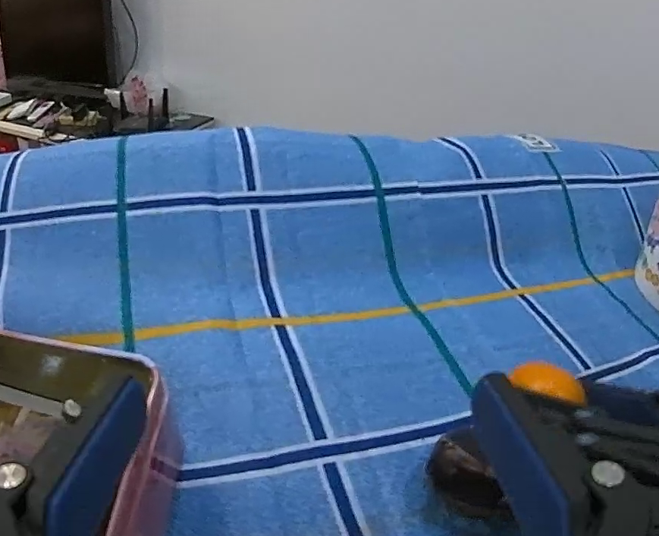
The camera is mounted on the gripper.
> The surface at (273, 403) is how far from the surface at (274, 310)? [centimetres]
6.1
> The surface at (654, 73) is how far from the surface at (336, 105)? [centimetres]
90.5
> The surface at (619, 53) is how far from the surface at (176, 435)? [centimetres]
122.4
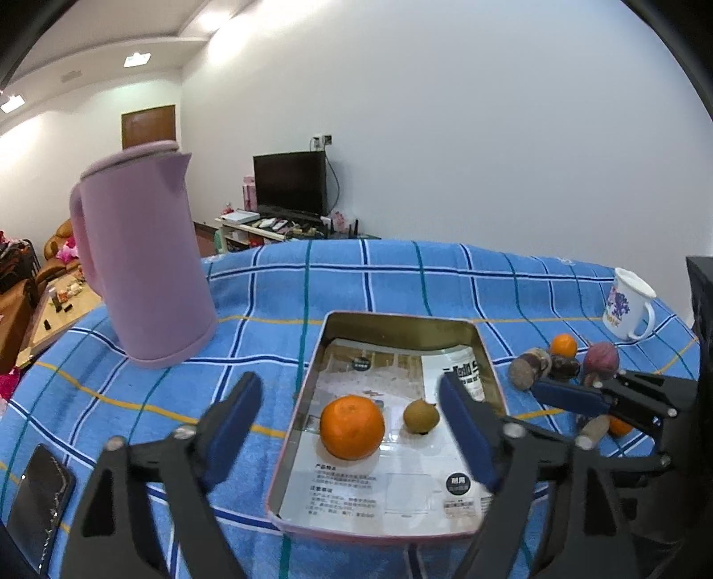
> The surface at (425, 92) is how far from the surface at (200, 147)? [centimetres]
292.6
> The surface at (358, 274) is how far from the surface at (382, 397)? [centimetres]
17.9
> The surface at (152, 186) is how far from the surface at (518, 360)? [centimetres]
38.6
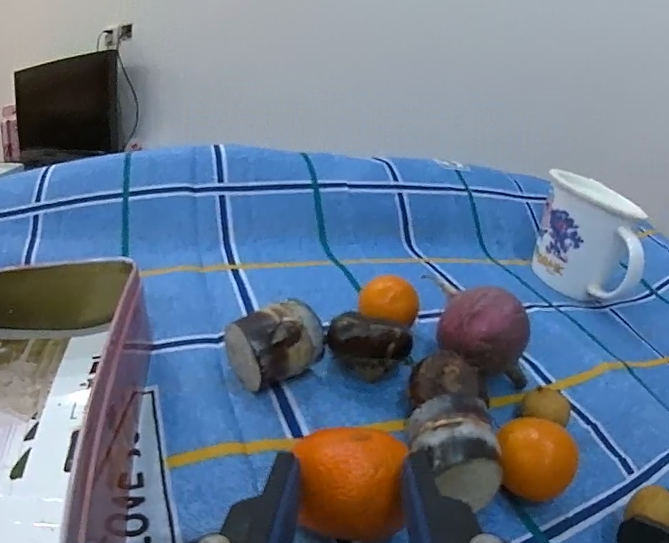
> The surface at (389, 415) is how far from the surface at (555, 498)? [centimetres]
9.0
> The surface at (384, 314) is how far from the surface at (359, 169)? [centimetres]
18.7
> The surface at (561, 491) is how far from the surface at (283, 310)? [centimetres]
14.9
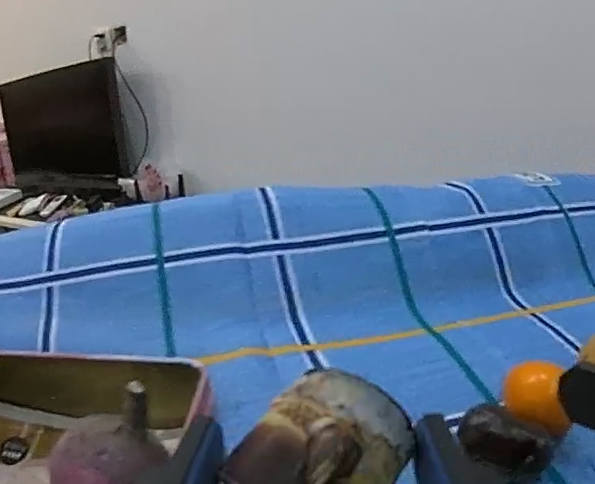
> The surface at (539, 372) is how far from the surface at (228, 317)? [centimetres]
18.4
> The surface at (520, 315) is how far from the surface at (537, 406)? [centimetres]
12.5
> The surface at (56, 293) is how far from the surface at (131, 233)? [centimetres]
6.5
